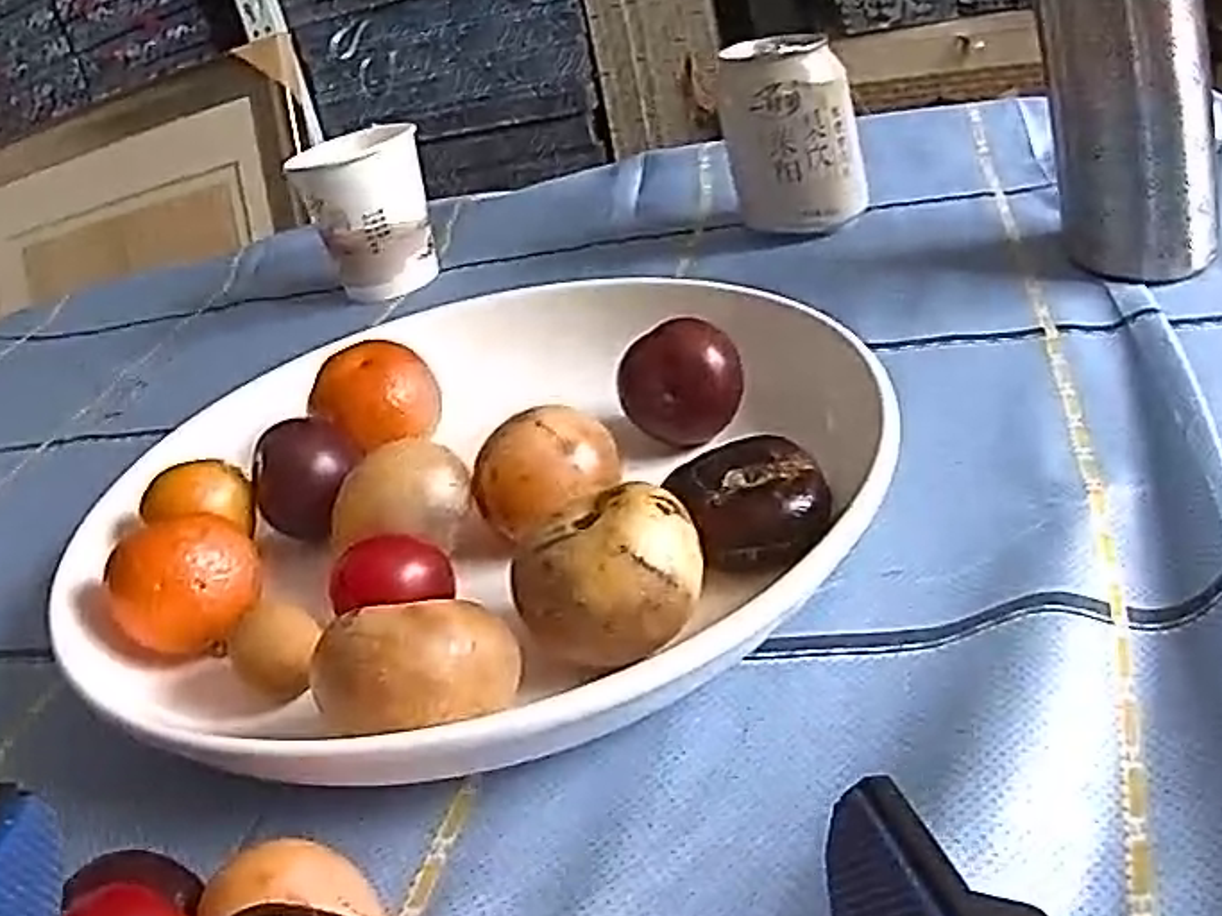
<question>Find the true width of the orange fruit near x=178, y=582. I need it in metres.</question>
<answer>around 0.044m</answer>
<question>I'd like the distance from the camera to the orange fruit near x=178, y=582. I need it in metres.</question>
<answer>around 0.296m</answer>
